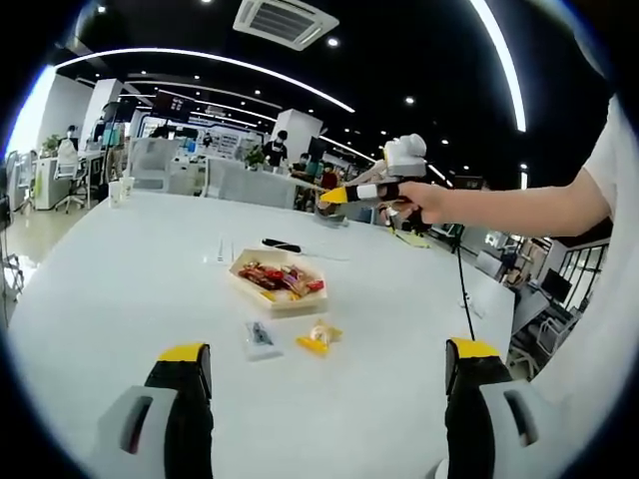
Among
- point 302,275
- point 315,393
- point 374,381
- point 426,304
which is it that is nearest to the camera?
point 315,393

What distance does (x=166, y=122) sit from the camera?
1751 millimetres

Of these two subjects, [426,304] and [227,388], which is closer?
[227,388]

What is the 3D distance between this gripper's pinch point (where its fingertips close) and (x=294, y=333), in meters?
0.227

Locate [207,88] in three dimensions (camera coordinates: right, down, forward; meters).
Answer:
(-2.983, -4.000, 3.629)

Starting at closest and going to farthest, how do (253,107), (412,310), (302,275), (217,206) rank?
(302,275) → (412,310) → (217,206) → (253,107)

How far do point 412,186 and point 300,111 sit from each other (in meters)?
5.771

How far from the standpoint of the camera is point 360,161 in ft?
17.954

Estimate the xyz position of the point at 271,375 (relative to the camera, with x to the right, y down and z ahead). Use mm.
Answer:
(-70, 170, 233)

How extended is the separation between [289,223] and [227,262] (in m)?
0.489

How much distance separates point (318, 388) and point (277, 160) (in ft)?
13.211

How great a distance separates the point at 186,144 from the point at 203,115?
127.5 cm

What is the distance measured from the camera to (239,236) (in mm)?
614

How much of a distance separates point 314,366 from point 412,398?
167 millimetres

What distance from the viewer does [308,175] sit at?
3.953m

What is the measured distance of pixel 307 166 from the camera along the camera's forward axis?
3.995 m

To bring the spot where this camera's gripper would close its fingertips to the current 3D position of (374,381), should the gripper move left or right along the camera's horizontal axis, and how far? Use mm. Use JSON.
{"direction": "right", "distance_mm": 80}

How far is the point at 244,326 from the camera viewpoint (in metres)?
0.293

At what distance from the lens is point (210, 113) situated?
4.993m

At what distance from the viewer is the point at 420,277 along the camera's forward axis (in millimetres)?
798

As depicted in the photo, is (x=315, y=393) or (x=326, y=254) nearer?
(x=315, y=393)

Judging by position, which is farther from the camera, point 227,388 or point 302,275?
point 302,275

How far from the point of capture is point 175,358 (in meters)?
0.072

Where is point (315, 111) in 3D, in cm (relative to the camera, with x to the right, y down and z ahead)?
(-25.4, -359.3, 484.3)

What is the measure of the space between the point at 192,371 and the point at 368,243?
982 millimetres

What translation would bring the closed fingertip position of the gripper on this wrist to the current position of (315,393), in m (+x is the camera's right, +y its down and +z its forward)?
(-0.010, 0.142, 0.102)

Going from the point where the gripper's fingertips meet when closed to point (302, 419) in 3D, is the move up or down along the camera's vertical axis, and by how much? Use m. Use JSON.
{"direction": "down", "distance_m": 0.152}
